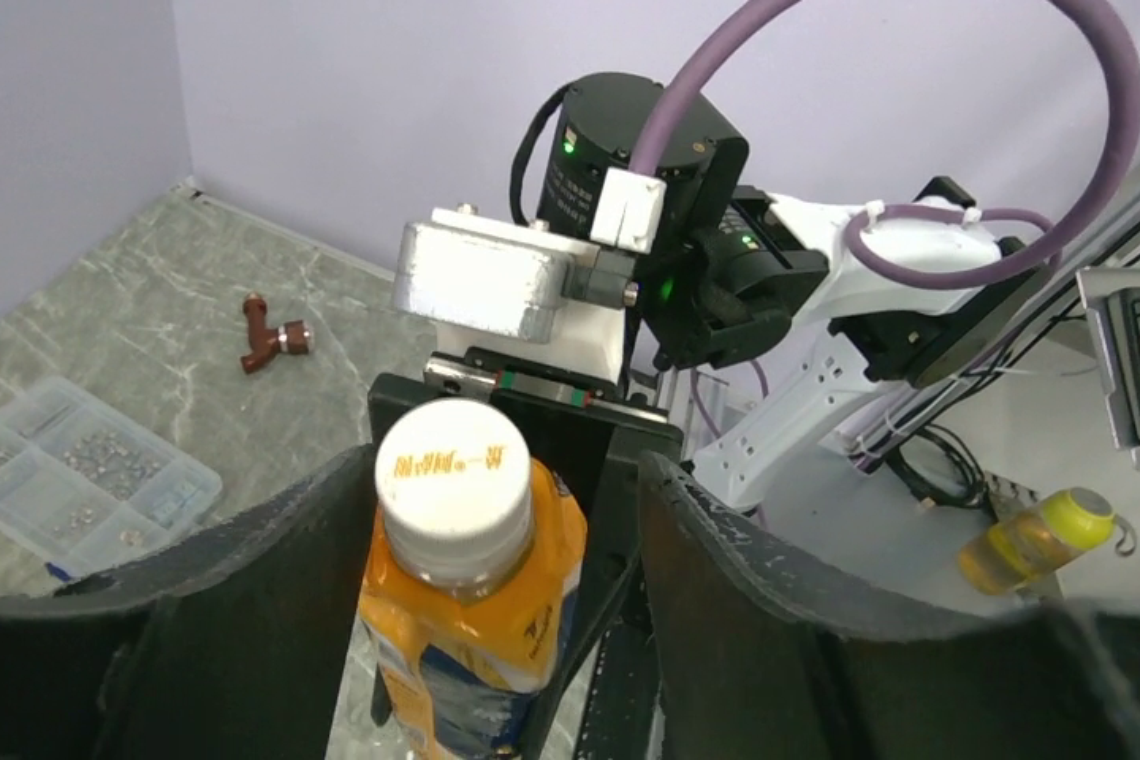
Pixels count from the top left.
[request] Give an estimate of the overall length of the bottle at (1061,526).
[reply] The length of the bottle at (1061,526) is about 7.3 inches.
[request] For my lab report, what is the width of the white cap?
[reply] Edge to edge, the white cap spans 1.1 inches.
[request] What depth would a depth sensor at the camera report for the bottle at (1061,526)?
[reply] Looking through the camera, the bottle at (1061,526) is about 29.7 inches away.
